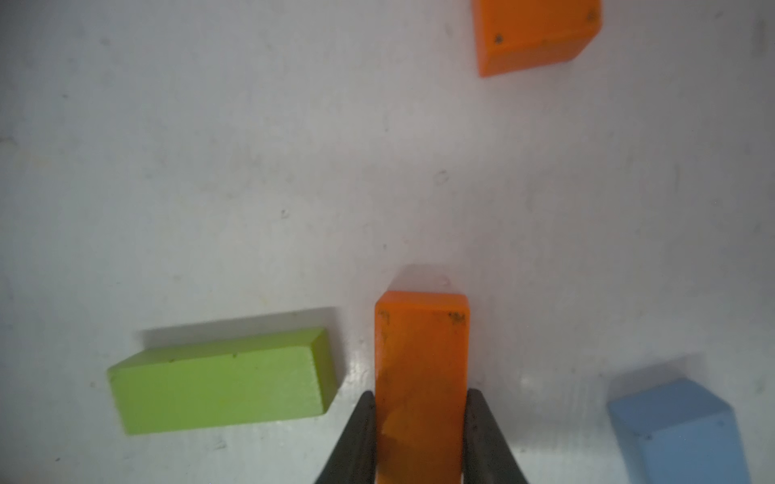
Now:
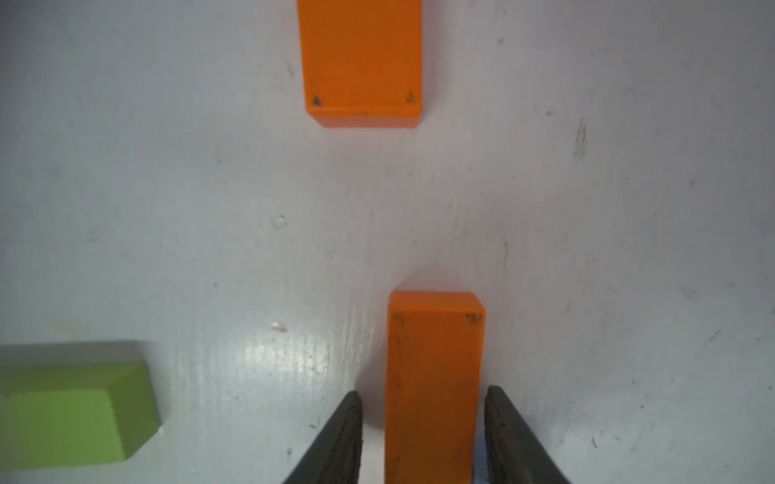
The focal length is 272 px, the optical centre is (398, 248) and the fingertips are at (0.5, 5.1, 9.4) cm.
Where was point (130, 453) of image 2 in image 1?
[326, 407]
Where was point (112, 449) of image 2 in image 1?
[314, 402]
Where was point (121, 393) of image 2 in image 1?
[317, 350]
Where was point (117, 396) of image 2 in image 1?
[315, 353]
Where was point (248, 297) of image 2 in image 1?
[414, 255]
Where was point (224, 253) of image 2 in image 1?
[390, 216]
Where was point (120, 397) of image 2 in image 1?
[317, 355]
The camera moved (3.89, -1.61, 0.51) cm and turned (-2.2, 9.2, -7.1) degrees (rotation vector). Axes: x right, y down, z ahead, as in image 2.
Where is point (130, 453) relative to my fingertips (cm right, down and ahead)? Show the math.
Match in image 1: (326, 407)
Lens distortion: small
Corrected for the turn = (326, 407) rotated by (2.2, -9.2, 7.1) degrees = (259, 390)
Disparity in x = 259 - 130 = 129 px
Pixels from centre = 259 - 398 = -139 px
Depth = (focal length * move right - pixels from centre * move ahead) / disparity = (272 * 3.89 - (-139) * 0.51) / 129 = (1058.08 - (-70.89)) / 129 = 1128.97 / 129 = 8.8 cm
Right of the camera ≈ -8.7 cm
Down from the camera ≈ 6.2 cm
From the fingertips = (right, down, depth) - fingertips = (-8.7, 6.2, 8.8) - (0.5, 5.1, 9.4) = (-9.2, 1.1, -0.6) cm
Would closing now pinch that exact spot? no
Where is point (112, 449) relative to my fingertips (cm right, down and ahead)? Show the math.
Match in image 1: (314, 402)
Lens distortion: small
Corrected for the turn = (314, 402) rotated by (2.2, -9.2, 7.1) degrees = (246, 384)
Disparity in x = 246 - 112 = 134 px
Pixels from centre = 246 - 398 = -152 px
Depth = (focal length * move right - pixels from centre * move ahead) / disparity = (272 * 3.89 - (-152) * 0.51) / 134 = (1058.08 - (-77.52)) / 134 = 1135.6 / 134 = 8.5 cm
Right of the camera ≈ -9.0 cm
Down from the camera ≈ 5.9 cm
From the fingertips = (right, down, depth) - fingertips = (-9.0, 5.9, 8.5) - (0.5, 5.1, 9.4) = (-9.5, 0.8, -0.9) cm
Would closing now pinch that exact spot? no
